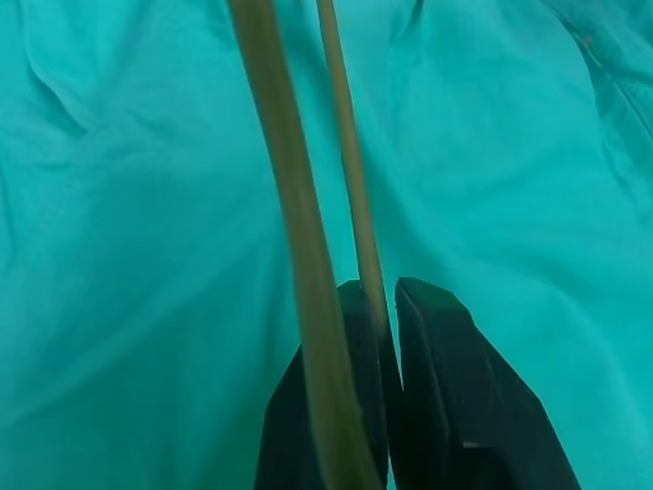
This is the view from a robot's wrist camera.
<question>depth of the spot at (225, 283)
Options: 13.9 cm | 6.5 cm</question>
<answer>13.9 cm</answer>
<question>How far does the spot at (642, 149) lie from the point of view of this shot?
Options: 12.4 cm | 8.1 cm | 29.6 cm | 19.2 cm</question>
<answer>19.2 cm</answer>
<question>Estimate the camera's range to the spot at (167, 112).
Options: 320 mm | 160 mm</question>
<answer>160 mm</answer>
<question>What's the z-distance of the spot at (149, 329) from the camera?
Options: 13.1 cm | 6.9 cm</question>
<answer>13.1 cm</answer>
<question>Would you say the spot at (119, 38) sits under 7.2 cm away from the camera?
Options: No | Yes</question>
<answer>No</answer>
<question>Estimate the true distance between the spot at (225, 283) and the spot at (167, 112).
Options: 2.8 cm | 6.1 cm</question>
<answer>6.1 cm</answer>
